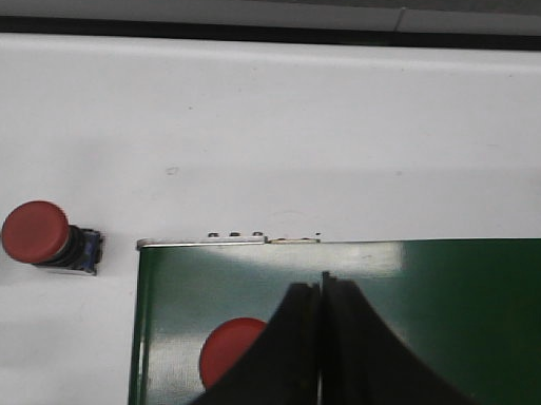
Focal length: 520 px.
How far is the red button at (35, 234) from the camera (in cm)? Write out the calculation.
Real span ≈ 3.7 cm
Edges: (21, 205), (48, 259)
Span in the image = sqrt((48 - 21)^2 + (259 - 205)^2) = 60 px
Distance = focal length * real span / span in the image = 520 * 3.7 / 60 = 32.1 cm
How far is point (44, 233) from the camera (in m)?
0.307
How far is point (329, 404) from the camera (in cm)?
10.2
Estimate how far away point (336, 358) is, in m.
0.094
